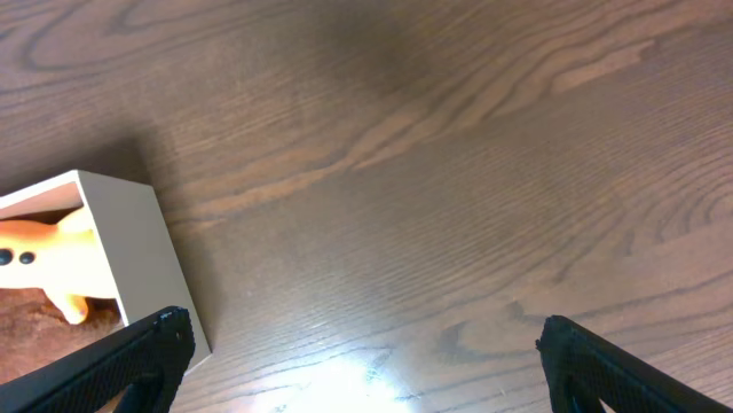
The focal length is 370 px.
Depth-wise, of the surface at (182, 348) and the surface at (696, 376), the nearer is the surface at (182, 348).
The distance from the camera to the surface at (209, 25) is 40.2 cm.
Seen from the camera, the surface at (378, 242) lies at a depth of 37.6 cm.
The distance from the camera to the surface at (116, 108) is 39.6 cm.
The distance from the camera to the surface at (406, 215) is 37.8 cm.
The surface at (202, 146) sits 39.0 cm from the camera.
The direct distance between the surface at (202, 146) and the surface at (696, 376) works out to 54.2 cm.
